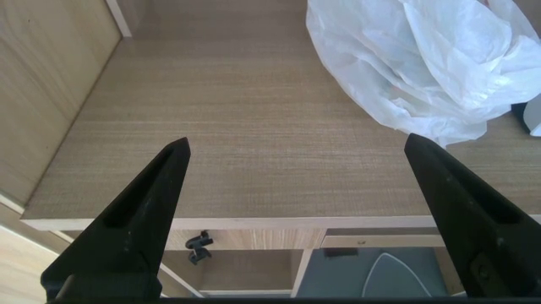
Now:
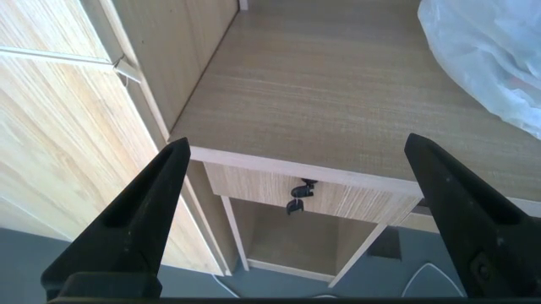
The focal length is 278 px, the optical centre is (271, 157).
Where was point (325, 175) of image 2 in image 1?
[211, 224]
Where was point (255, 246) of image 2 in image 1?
[206, 274]
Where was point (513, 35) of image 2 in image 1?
[383, 45]
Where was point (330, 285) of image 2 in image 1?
[291, 295]
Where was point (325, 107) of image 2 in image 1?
[212, 142]
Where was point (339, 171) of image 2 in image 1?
[224, 218]
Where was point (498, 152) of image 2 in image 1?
[393, 165]
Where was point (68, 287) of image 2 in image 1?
on the gripper
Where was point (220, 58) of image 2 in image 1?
[95, 100]
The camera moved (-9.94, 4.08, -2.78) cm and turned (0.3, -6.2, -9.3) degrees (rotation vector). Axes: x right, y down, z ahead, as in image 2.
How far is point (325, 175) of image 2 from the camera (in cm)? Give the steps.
Match in image 1: (211, 224)
Lens distortion: small
With the camera's turn undone = (211, 224) rotated by (-0.3, 6.2, 9.3) degrees = (232, 216)
Disparity in x = 232 - 325 = -93 px
Pixels from centre = 232 - 271 = -39 px
Depth = (focal length * move right - pixels from centre * move ahead) / disparity = (278 * (-9.94) - (-39) * (-2.78)) / (-93) = (-2763.32 - 108.42) / (-93) = -2871.74 / (-93) = 30.9 cm
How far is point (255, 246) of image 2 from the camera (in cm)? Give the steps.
Match in image 1: (206, 274)
Lens distortion: small
With the camera's turn undone = (206, 274) rotated by (-0.3, 6.2, 9.3) degrees = (219, 264)
Disparity in x = 219 - 255 = -36 px
Pixels from centre = 219 - 271 = -52 px
Depth = (focal length * move right - pixels from centre * move ahead) / disparity = (278 * (-9.94) - (-52) * (-2.78)) / (-36) = (-2763.32 - 144.56) / (-36) = -2907.88 / (-36) = 80.8 cm
